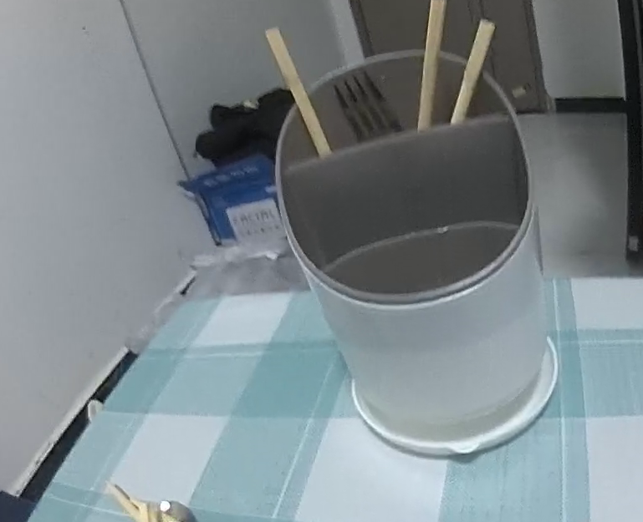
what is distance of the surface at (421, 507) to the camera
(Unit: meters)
0.217m
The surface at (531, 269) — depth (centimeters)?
20.2cm
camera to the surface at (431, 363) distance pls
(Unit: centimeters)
20.7cm
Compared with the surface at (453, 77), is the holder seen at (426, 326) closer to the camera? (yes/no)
Yes
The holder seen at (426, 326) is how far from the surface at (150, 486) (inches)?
8.0in
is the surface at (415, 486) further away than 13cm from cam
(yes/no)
Yes
